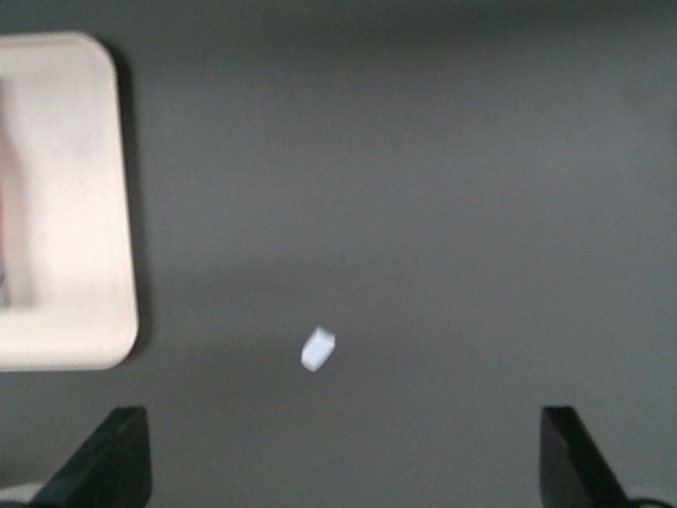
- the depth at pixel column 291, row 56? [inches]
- Estimated at 20.3 inches.
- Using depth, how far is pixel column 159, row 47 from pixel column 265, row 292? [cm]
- Around 21.4 centimeters, point to point.
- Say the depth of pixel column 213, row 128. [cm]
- Maybe 53.2 centimeters.
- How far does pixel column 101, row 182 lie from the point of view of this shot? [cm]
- Somewhere near 55.0 centimeters.
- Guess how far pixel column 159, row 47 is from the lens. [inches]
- Around 20.6 inches.
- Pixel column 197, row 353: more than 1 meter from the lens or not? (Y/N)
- N
